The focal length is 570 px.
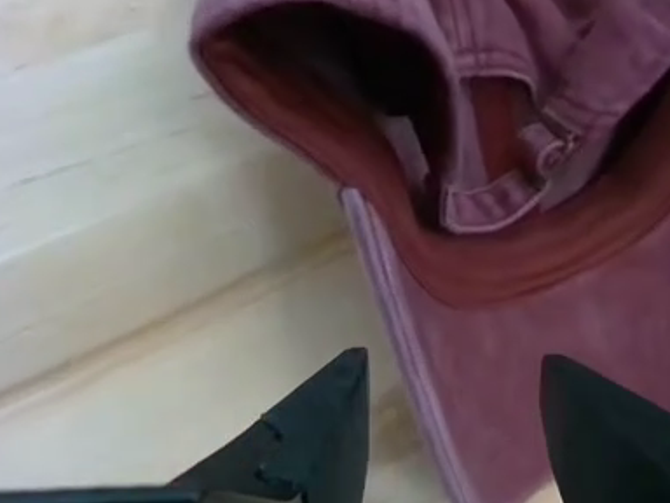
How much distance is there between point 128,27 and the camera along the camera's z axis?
0.635ft

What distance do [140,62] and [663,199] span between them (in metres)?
0.18

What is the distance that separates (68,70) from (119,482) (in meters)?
0.13

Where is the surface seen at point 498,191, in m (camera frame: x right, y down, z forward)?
(0.057, -0.021, 0.192)

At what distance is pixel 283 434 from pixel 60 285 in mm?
143

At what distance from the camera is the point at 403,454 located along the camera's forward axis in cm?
22.3

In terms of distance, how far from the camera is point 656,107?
0.19m

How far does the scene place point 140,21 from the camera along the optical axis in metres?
0.20

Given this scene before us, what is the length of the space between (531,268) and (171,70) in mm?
139

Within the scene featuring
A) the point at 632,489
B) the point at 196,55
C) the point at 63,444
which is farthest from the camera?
the point at 63,444

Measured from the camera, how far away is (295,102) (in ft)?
0.42

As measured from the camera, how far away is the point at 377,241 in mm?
139

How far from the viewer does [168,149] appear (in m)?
0.20

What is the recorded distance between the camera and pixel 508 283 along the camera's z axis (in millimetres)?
192

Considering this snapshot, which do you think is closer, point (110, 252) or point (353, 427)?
point (353, 427)

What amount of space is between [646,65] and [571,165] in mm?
41

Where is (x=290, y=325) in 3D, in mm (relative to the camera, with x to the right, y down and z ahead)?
(-16, 28, 214)

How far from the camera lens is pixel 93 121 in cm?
19.1

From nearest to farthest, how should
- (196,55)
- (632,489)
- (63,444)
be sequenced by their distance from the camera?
(632,489) → (196,55) → (63,444)

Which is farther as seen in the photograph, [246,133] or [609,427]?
[246,133]

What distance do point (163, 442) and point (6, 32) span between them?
0.448 ft

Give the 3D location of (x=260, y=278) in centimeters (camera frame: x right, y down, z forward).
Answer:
(-2.6, 1.0, 21.0)
